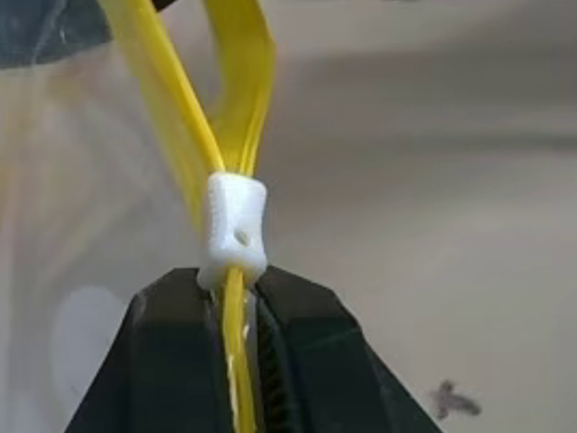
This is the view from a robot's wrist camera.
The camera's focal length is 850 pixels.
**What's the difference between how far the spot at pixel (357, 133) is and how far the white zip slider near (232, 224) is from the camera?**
Subtracting the depth of the white zip slider near (232, 224) from that of the spot at pixel (357, 133) gives 0.115 m.

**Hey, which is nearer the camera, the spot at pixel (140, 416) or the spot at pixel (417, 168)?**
Between the spot at pixel (140, 416) and the spot at pixel (417, 168), the lens is nearest to the spot at pixel (140, 416).

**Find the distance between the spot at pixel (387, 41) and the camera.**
In camera coordinates, the spot at pixel (387, 41) has a depth of 0.229 m.

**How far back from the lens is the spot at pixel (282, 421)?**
In camera coordinates, the spot at pixel (282, 421) has a depth of 0.073 m.

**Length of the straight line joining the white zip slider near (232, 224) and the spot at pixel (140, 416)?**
The 3D distance between the white zip slider near (232, 224) and the spot at pixel (140, 416) comes to 0.029 m.

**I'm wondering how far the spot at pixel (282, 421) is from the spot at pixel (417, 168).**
The distance from the spot at pixel (417, 168) to the spot at pixel (282, 421) is 0.129 m.

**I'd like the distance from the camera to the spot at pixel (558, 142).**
The z-distance from the camera to the spot at pixel (558, 142) is 0.190 m.

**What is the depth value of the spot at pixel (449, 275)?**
In camera coordinates, the spot at pixel (449, 275) has a depth of 0.174 m.

